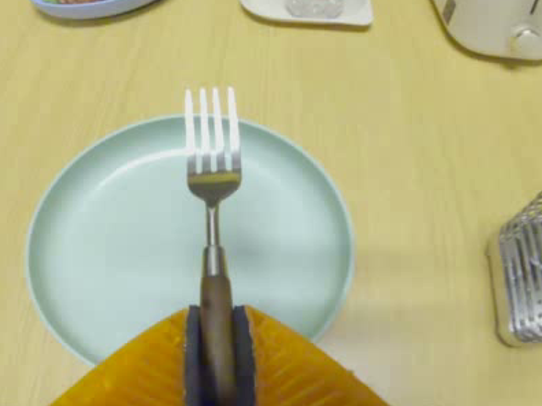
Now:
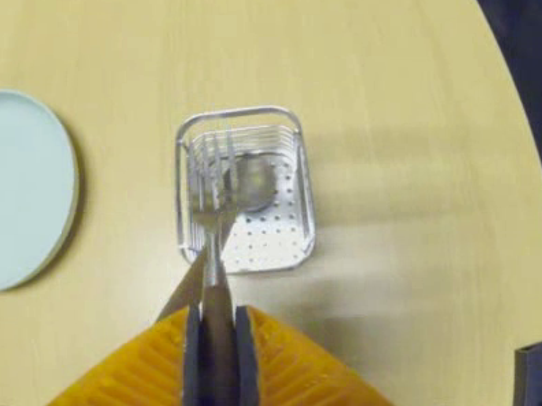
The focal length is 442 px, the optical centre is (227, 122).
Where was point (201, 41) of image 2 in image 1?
[445, 107]
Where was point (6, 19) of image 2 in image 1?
[187, 40]
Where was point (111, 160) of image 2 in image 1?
[368, 226]
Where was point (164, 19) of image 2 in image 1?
[399, 78]
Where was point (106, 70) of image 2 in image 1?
[343, 120]
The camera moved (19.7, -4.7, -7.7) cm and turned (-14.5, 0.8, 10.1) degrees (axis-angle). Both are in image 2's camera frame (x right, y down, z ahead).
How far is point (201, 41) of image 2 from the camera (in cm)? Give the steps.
In image 1: (445, 107)
Lens distortion: too large to triangulate
Depth ≈ 41.3 cm
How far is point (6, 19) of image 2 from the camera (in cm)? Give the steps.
In image 1: (187, 40)
Lens distortion: too large to triangulate
Depth ≈ 47.4 cm
